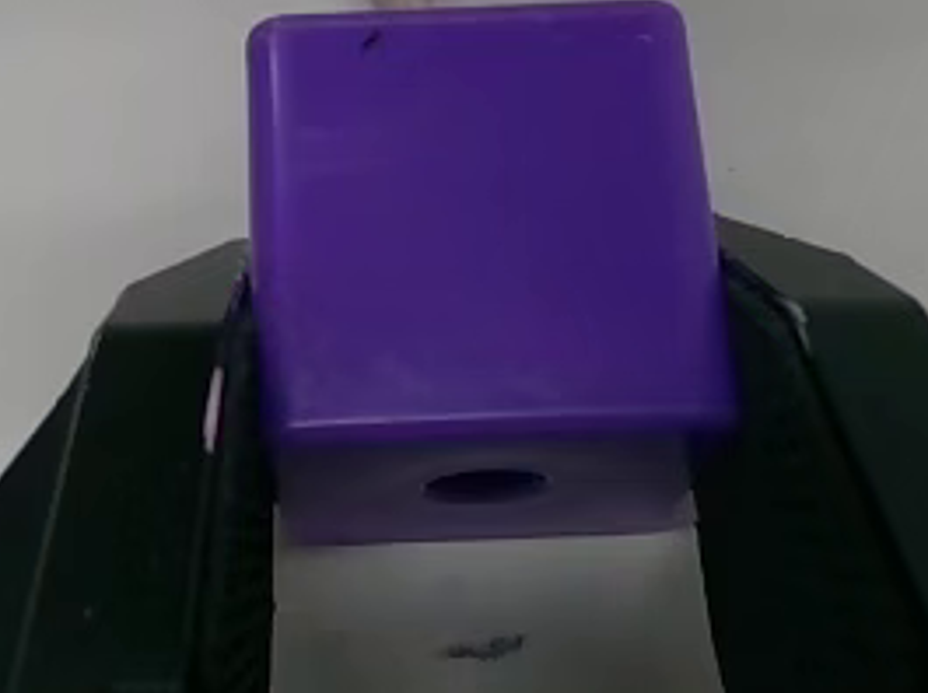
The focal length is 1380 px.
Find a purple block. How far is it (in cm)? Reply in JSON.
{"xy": [478, 260], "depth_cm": 8.1}
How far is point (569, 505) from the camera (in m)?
0.090
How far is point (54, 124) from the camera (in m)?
0.115
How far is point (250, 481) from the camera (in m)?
0.074
